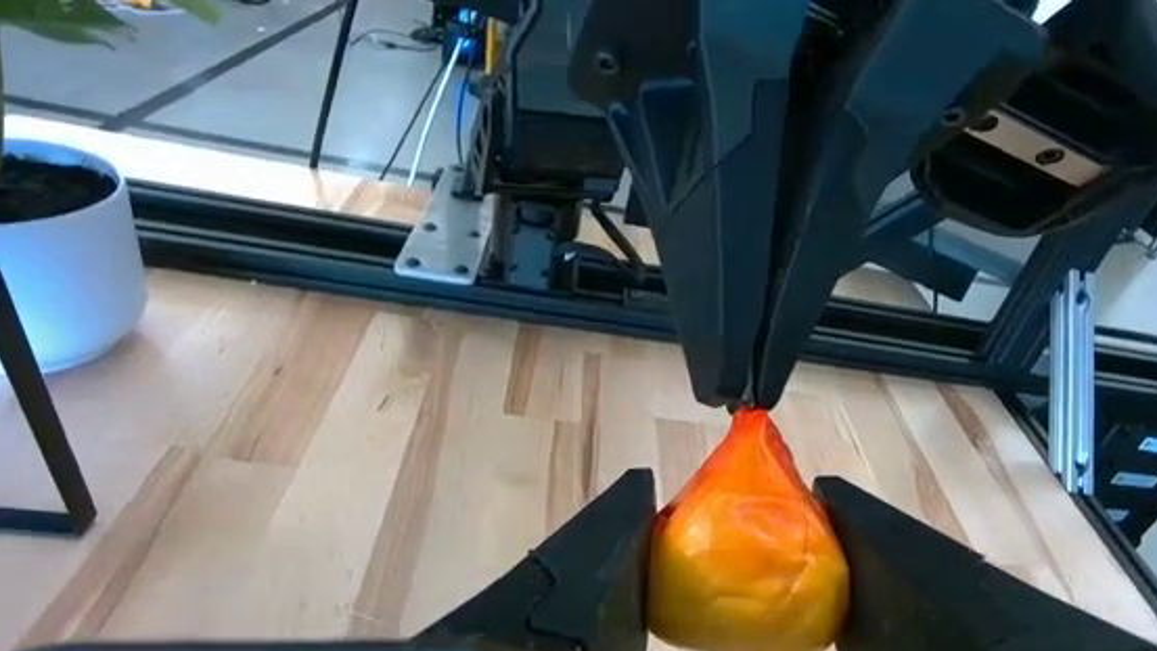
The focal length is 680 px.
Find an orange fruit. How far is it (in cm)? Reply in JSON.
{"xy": [745, 564], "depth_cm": 8.3}
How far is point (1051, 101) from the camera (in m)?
0.149
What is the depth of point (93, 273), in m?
0.306
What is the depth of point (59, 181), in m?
0.313
